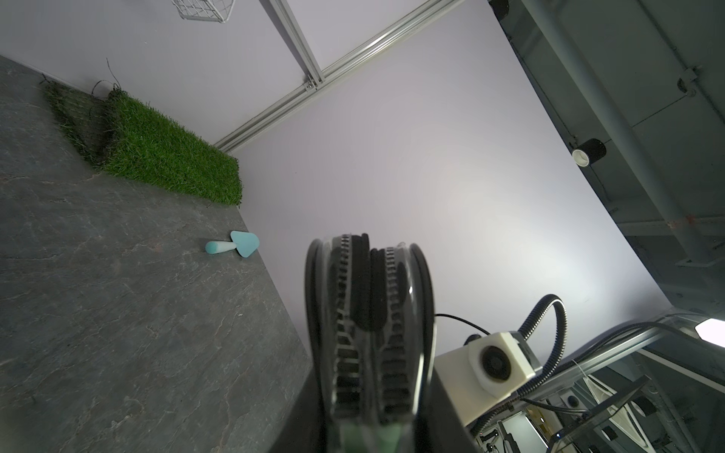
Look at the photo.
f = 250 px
The difference in camera distance, the point at <523, 160> minus the point at <171, 64>, is 199 millimetres.
The depth of the point at <569, 208> is 695 millimetres.
Of the point at <247, 202> and the point at <269, 69>, the camera is farther from the point at <247, 202>.
In camera coordinates, the point at <252, 94> has a depth of 703 millimetres.
